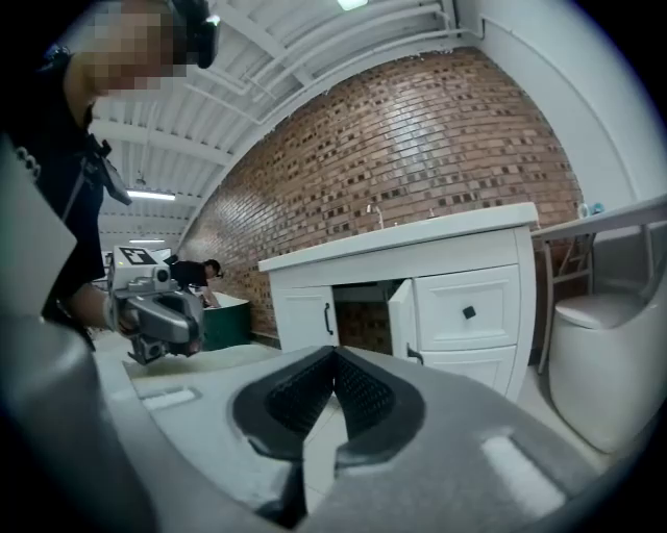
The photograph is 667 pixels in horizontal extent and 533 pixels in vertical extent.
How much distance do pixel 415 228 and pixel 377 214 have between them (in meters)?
0.598

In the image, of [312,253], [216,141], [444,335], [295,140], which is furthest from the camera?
[216,141]

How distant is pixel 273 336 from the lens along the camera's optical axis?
1497 mm

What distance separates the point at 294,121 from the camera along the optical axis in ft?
4.235

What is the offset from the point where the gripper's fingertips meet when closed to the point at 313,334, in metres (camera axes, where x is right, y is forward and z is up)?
(-0.080, 0.513, -0.245)

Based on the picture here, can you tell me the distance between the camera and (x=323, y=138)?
112.0cm

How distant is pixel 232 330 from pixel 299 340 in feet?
4.055

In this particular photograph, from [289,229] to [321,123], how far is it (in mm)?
1024

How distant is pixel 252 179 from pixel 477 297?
219.9 centimetres

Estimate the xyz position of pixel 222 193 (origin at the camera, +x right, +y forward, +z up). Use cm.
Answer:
(-182.8, 212.6, 116.1)

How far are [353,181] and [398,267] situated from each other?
0.808 meters

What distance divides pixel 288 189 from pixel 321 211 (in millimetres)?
468

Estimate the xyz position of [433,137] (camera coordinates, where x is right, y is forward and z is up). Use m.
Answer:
(0.625, 0.729, 0.795)

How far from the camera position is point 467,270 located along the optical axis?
1.135 feet

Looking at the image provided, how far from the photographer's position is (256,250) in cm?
158.9

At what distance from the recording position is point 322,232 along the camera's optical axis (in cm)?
114.6

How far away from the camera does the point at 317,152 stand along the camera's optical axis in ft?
3.786

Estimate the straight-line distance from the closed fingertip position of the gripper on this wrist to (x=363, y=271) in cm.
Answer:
41.0

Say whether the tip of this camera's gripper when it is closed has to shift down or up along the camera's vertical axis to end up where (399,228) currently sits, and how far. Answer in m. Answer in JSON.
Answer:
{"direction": "up", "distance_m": 0.149}

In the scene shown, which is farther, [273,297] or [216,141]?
[216,141]

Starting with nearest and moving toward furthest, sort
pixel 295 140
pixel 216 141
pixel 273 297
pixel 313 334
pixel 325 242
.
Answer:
pixel 313 334, pixel 273 297, pixel 325 242, pixel 295 140, pixel 216 141

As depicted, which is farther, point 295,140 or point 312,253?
point 295,140

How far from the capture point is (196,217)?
303.1cm

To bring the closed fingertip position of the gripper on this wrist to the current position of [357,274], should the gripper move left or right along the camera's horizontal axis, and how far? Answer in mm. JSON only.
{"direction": "right", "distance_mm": 87}

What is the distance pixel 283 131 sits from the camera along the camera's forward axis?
1.369 meters

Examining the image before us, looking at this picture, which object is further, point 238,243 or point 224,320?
point 238,243

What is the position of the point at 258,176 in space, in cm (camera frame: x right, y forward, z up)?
(-86.6, 157.6, 101.2)
